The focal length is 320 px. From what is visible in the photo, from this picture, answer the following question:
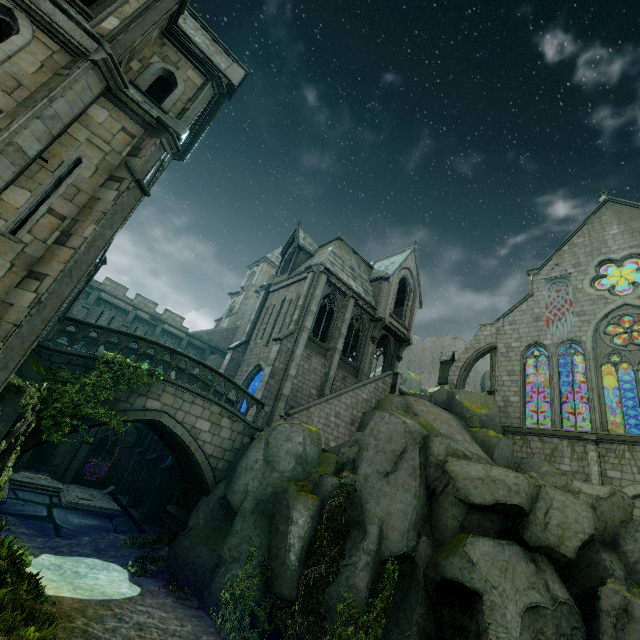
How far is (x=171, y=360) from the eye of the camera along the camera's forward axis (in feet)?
43.8

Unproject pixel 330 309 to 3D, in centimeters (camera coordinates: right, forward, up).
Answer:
(95, 2905, 95)

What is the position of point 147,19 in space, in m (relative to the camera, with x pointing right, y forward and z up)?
(-5.82, 10.79, 10.13)

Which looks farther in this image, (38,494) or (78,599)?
(38,494)

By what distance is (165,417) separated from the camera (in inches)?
496

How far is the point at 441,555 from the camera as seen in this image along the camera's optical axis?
32.8 feet

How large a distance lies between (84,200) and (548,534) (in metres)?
17.2

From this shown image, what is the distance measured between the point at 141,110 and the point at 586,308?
29939 millimetres

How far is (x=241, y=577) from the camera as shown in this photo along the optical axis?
10805 mm

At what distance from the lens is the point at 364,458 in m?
13.0

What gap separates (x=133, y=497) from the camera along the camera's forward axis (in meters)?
20.0

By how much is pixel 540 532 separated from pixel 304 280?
19.6m

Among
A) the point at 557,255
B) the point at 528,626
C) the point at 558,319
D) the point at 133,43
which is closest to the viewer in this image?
the point at 528,626

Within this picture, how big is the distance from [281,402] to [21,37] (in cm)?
1731

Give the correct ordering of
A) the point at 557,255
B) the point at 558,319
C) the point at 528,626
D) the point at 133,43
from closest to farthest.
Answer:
the point at 528,626, the point at 133,43, the point at 558,319, the point at 557,255

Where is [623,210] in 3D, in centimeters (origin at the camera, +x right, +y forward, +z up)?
(2445, 2578, 882)

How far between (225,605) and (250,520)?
240cm

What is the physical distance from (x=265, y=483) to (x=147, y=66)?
1692 cm

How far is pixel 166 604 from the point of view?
1062cm

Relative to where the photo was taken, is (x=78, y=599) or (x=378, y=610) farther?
(x=378, y=610)

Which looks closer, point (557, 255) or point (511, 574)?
point (511, 574)

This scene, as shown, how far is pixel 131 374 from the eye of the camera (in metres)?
11.8

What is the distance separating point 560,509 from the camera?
1030 centimetres
